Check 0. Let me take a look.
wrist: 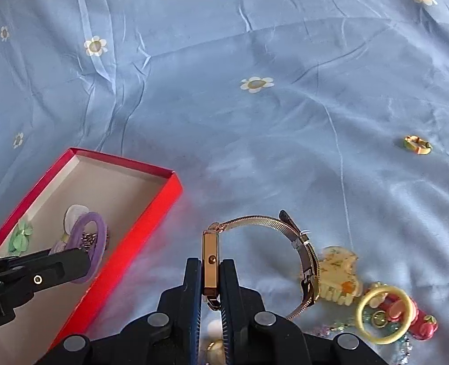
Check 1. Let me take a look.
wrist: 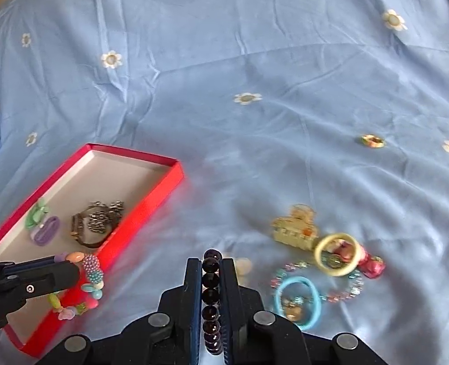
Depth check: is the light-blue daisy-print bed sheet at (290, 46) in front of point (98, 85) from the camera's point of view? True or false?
true
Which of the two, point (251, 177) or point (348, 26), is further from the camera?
point (348, 26)
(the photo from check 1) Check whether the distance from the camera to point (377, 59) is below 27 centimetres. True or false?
false
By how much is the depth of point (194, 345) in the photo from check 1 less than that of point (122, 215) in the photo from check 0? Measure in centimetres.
20.2 centimetres
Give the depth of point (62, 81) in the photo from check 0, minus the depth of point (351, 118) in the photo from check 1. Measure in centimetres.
13.0 centimetres
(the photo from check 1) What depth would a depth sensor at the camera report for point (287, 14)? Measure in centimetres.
44.2 centimetres
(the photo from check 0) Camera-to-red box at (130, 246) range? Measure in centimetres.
22.2 centimetres
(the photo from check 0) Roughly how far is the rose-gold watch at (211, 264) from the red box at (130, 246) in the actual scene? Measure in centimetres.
13.3 centimetres
